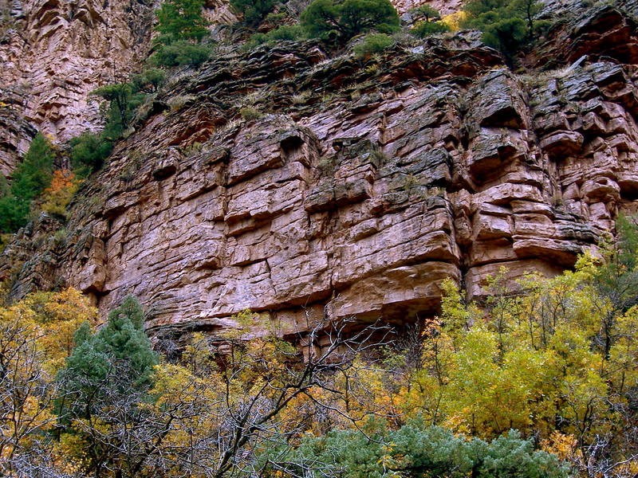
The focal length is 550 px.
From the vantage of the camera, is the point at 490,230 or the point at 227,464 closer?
the point at 227,464

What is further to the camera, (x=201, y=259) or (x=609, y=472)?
(x=201, y=259)

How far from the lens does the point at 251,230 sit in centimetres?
2567

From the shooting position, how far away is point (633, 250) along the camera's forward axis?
19.5 metres

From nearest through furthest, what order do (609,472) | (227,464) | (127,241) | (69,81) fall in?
(227,464)
(609,472)
(127,241)
(69,81)

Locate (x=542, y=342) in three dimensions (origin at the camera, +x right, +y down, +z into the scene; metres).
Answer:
(5.77, 2.67, 14.24)

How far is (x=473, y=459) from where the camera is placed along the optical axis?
9.58m

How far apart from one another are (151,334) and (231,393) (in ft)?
31.7

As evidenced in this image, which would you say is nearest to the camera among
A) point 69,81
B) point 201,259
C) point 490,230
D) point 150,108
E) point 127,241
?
point 490,230

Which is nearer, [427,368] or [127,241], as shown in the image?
[427,368]

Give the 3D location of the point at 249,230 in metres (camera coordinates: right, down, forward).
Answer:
(-3.25, -0.39, 25.70)

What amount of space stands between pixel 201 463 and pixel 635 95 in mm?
25374

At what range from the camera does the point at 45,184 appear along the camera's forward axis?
42.0 metres

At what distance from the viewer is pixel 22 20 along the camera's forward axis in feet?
186

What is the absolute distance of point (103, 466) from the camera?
9023mm

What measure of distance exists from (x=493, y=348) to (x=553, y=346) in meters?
1.43

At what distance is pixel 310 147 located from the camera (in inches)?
1058

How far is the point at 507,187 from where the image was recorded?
21.7 meters

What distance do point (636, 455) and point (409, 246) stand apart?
11.9m

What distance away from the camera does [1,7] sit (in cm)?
5891

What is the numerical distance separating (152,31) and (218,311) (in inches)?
1727

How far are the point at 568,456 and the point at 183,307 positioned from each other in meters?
18.0

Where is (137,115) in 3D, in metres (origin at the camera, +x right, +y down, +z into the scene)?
(-13.36, -9.13, 40.62)
